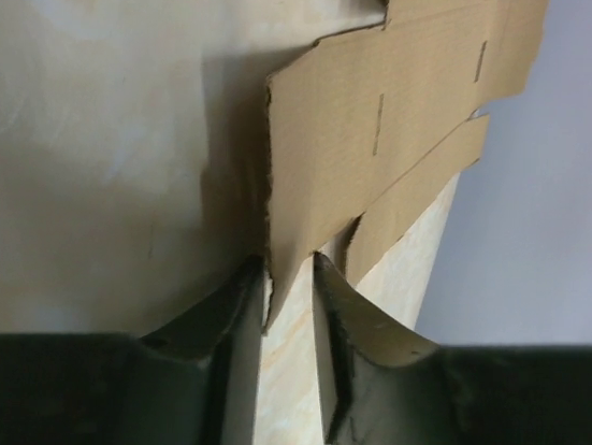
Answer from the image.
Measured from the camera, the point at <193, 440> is 5.2 cm away.
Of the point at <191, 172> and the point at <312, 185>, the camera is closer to the point at <191, 172>.
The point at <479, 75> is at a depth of 32.6 cm.
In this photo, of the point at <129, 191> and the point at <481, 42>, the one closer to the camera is the point at <129, 191>.
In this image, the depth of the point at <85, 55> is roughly 7.7 cm.
